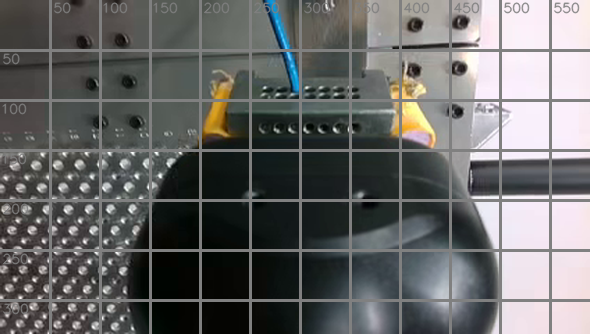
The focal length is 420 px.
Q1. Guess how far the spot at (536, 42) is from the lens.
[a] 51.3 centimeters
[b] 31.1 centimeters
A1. [b] 31.1 centimeters

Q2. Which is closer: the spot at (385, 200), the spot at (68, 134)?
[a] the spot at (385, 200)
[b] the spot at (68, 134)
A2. [a] the spot at (385, 200)

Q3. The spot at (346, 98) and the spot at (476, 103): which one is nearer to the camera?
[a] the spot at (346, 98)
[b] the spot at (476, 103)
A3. [a] the spot at (346, 98)

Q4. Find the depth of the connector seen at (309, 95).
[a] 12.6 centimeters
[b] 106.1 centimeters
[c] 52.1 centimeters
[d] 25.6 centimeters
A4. [a] 12.6 centimeters

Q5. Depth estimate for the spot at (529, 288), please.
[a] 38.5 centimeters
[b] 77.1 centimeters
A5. [a] 38.5 centimeters

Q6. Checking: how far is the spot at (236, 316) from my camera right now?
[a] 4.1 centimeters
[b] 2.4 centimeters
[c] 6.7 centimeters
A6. [c] 6.7 centimeters

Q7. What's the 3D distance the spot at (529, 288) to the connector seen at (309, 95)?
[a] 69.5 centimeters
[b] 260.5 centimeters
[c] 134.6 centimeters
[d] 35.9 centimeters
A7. [d] 35.9 centimeters

